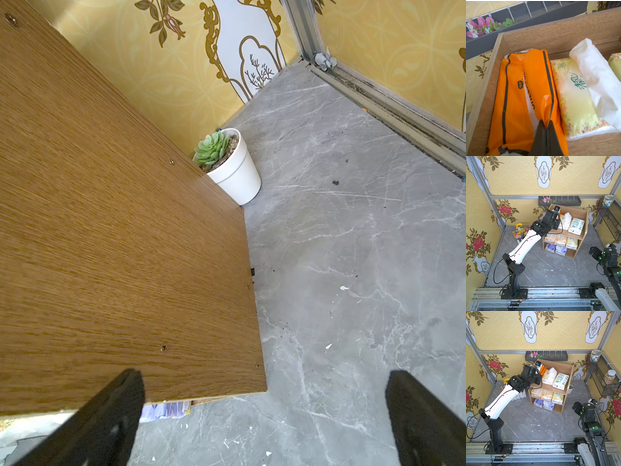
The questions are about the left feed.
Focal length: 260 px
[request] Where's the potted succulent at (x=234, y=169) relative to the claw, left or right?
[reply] left
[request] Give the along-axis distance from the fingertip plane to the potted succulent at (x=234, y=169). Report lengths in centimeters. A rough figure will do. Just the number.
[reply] 33
